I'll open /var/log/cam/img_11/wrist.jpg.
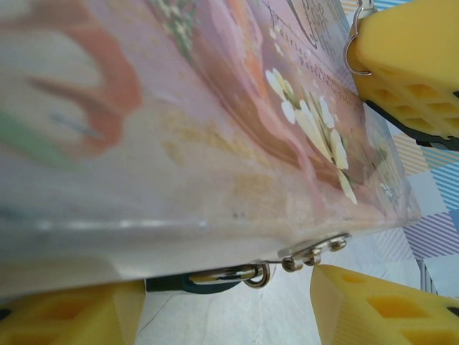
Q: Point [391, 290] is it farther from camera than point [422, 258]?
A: no
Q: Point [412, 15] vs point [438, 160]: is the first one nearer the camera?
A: yes
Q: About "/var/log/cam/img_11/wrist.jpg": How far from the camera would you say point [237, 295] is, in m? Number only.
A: 0.148
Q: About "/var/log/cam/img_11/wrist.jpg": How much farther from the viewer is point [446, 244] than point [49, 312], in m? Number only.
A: 0.495
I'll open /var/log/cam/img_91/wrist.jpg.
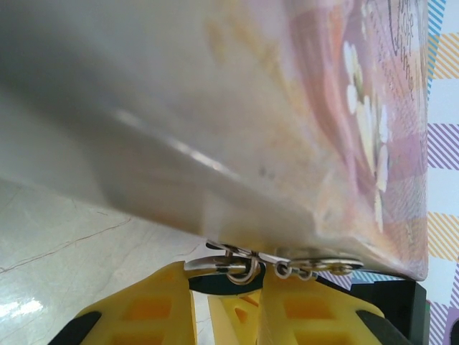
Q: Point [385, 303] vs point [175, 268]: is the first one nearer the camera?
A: no
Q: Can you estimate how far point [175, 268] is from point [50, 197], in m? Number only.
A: 0.070
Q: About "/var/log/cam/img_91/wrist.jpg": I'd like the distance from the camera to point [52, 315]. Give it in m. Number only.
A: 0.127
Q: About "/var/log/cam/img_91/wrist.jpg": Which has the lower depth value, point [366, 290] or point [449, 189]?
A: point [366, 290]
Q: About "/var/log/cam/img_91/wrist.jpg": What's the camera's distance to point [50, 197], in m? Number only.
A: 0.118
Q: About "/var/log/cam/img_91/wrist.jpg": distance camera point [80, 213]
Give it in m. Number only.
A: 0.131
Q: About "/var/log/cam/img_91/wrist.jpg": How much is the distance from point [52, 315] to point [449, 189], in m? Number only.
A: 0.668
